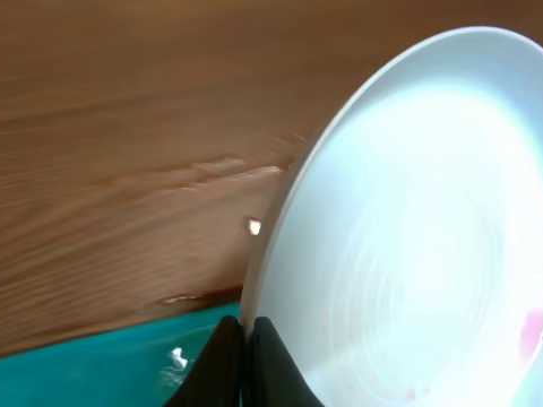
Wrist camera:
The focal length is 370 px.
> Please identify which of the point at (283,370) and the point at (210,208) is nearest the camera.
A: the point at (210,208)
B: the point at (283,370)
B
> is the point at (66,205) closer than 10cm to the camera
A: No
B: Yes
A
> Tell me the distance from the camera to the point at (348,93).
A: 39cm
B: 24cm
A
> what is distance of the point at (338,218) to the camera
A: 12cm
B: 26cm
A
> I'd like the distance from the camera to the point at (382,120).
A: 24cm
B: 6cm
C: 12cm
C
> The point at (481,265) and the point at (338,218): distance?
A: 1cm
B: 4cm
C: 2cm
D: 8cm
D
